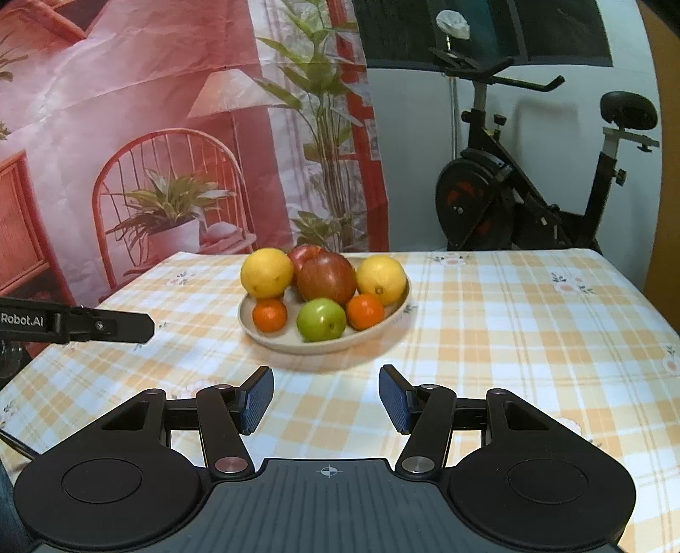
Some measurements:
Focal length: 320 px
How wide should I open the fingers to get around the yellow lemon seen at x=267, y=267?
About 59 mm

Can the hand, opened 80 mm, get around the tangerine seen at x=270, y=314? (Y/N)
Y

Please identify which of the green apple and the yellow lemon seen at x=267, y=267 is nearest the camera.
The green apple

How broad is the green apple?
About 47 mm

